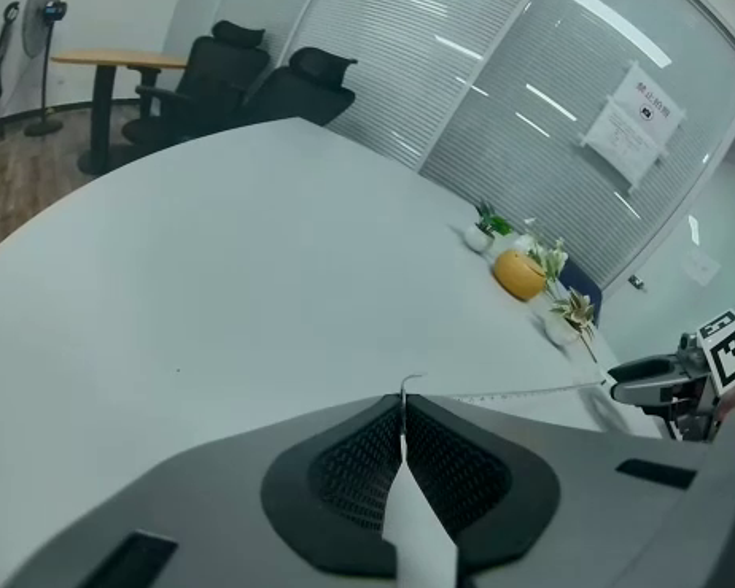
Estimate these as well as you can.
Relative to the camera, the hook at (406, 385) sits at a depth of 17.2 cm.
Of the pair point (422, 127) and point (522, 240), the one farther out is point (422, 127).
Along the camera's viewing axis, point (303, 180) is 34.7 cm out.
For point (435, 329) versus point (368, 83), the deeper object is point (368, 83).
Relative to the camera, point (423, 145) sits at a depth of 98.2 cm.
